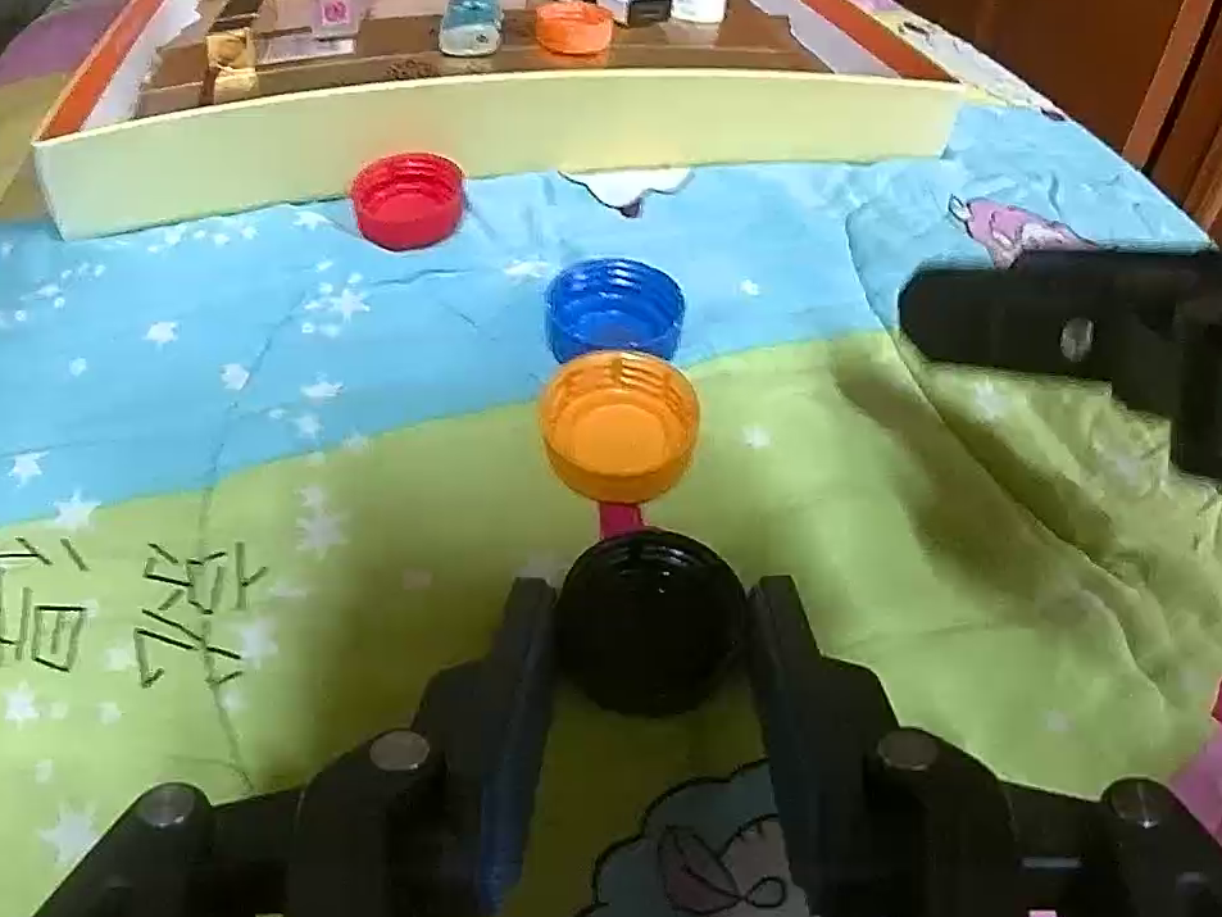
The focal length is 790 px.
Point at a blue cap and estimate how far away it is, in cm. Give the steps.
Pixel: (616, 309)
Edges: (544, 313), (685, 307)
Size in the image = √((685 - 544)² + (313 - 307)²) = 141 px
Physical size ≈ 3.1 cm
Distance = focal length · physical size / size in the image = 790 · 3.1 / 141 = 17.4 cm
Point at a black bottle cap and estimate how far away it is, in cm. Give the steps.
Pixel: (650, 620)
Edges: (641, 718), (657, 528)
Size in the image = √((657 - 641)² + (718 - 528)²) = 191 px
Physical size ≈ 3.0 cm
Distance = focal length · physical size / size in the image = 790 · 3.0 / 191 = 12.4 cm
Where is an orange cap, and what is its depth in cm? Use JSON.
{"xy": [618, 425], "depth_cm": 14.8}
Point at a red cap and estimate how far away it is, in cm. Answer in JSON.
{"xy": [407, 200], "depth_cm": 20.0}
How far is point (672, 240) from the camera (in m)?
0.208
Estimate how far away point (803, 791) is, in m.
0.075
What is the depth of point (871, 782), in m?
0.073
